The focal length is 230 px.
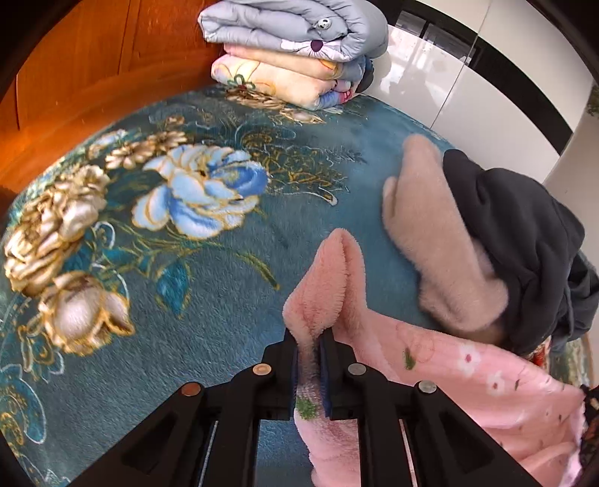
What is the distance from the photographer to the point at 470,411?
13.6 centimetres

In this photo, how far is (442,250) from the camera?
22.6 centimetres

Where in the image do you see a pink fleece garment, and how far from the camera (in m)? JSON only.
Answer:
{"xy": [467, 378], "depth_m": 0.163}

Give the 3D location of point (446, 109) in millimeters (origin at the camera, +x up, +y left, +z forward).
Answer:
(977, -905, 997)

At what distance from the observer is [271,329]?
18.4 centimetres

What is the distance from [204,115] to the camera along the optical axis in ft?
1.250

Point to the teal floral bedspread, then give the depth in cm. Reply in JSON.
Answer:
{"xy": [187, 262], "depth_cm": 19.9}

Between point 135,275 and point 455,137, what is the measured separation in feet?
5.620

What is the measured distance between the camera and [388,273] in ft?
0.832

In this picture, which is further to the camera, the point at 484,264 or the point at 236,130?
the point at 236,130

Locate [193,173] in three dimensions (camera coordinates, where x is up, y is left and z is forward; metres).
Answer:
(0.125, 0.150, 0.273)

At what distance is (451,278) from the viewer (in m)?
0.211

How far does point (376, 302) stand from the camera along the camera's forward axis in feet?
0.741

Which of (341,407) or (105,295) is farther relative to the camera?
(105,295)

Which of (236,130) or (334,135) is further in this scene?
(334,135)

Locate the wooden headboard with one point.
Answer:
[75,75]

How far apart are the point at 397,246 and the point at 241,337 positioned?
0.215 metres

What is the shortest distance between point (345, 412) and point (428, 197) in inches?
11.03

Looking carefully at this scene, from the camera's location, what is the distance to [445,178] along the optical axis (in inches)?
12.47

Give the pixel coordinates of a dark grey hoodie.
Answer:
(516, 244)

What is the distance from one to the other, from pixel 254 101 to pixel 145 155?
1.167 ft
